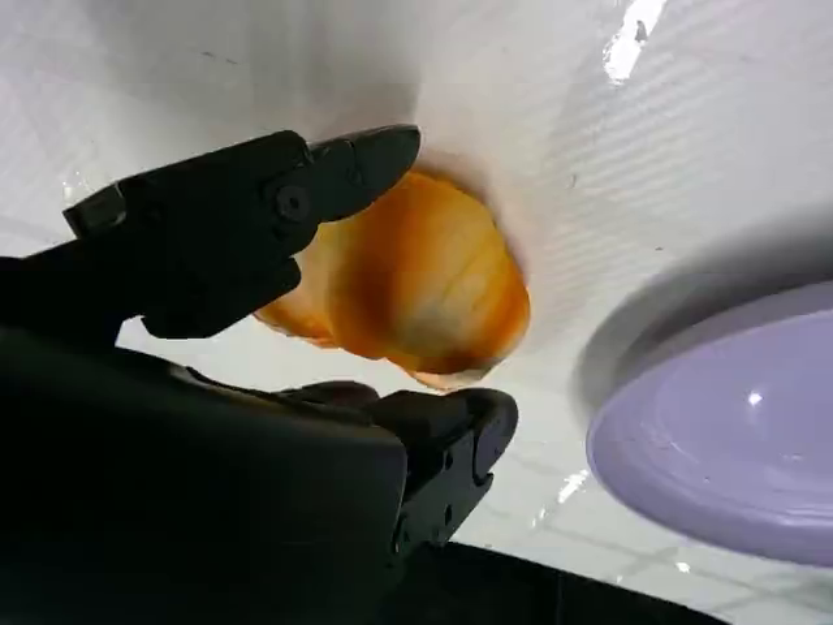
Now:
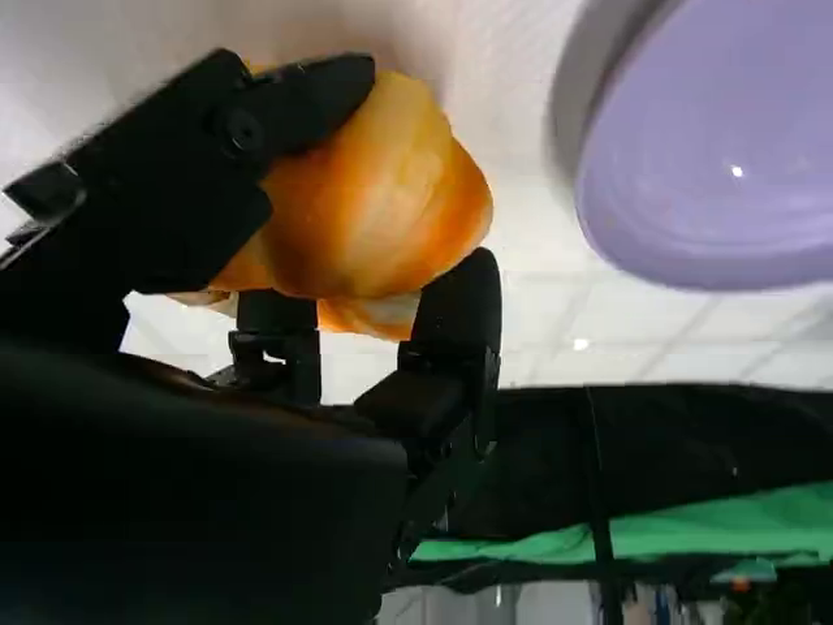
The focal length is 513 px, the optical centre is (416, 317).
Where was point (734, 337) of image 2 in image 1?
[712, 573]
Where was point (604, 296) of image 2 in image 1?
[595, 500]
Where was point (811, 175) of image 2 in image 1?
[801, 468]
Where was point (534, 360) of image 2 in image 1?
[515, 530]
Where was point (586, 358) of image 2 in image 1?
[565, 545]
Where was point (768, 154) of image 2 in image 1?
[765, 441]
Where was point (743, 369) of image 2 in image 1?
[718, 604]
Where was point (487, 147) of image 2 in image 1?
[523, 362]
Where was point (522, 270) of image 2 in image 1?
[526, 457]
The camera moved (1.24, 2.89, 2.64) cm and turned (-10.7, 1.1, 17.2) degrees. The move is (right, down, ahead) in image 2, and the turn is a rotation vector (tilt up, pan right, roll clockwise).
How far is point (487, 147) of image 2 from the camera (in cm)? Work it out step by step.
Match in image 1: (523, 362)
Lens distortion: small
With the camera's turn undone = (523, 362) rotated by (10.7, -1.1, -17.2) degrees = (508, 235)
Shift in y = 235 − 147 = 88 px
Pixels from centre = 235 − 317 = -82 px
Depth = (focal length × move down − pixels from centre × move ahead) ÷ shift = (513 × 2.89 − (-82) × 2.64) ÷ 88 = (1482.57 − (-216.48)) ÷ 88 = 1699.05 ÷ 88 = 19.3 cm
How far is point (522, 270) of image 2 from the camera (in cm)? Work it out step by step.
Match in image 1: (526, 457)
Lens distortion: small
With the camera's turn undone = (526, 457) rotated by (10.7, -1.1, -17.2) degrees = (534, 323)
Shift in y = 323 − 270 = 53 px
Pixels from centre = 323 − 317 = 6 px
Depth = (focal length × move down − pixels from centre × move ahead) ÷ shift = (513 × 2.89 − 6 × 2.64) ÷ 53 = (1482.57 − 15.84) ÷ 53 = 1466.73 ÷ 53 = 27.7 cm
